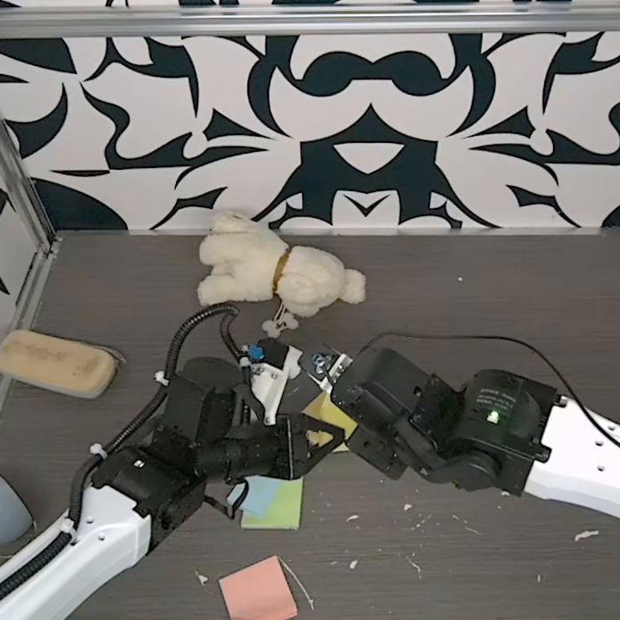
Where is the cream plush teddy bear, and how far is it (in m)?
(241, 258), 1.053 m
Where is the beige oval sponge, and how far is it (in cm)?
(78, 367), 99.0 cm
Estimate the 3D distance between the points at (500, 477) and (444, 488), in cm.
46.3
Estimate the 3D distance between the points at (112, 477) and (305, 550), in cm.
37.7
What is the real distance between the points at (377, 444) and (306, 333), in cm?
45.6
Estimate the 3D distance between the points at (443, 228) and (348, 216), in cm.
18.0
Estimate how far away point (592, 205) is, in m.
1.231
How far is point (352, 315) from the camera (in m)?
1.113
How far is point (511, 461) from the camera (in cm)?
46.6
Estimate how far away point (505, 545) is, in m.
0.872
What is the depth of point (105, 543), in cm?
52.2
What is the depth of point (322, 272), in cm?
104.1
